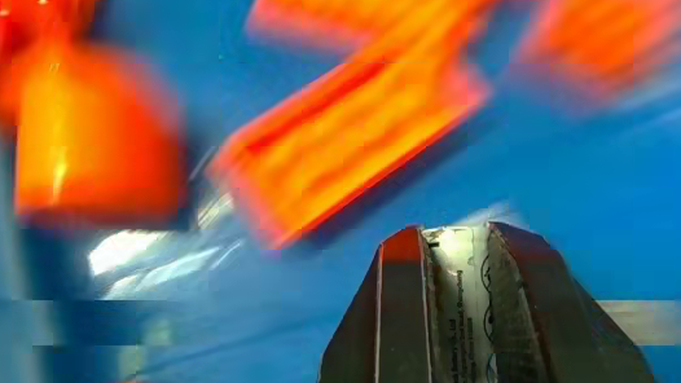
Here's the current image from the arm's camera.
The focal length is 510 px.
- the orange plastic block near (313, 153) physical width: 3.2 centimeters
- the orange plastic block near (313, 153) size along longest axis: 6.4 centimeters
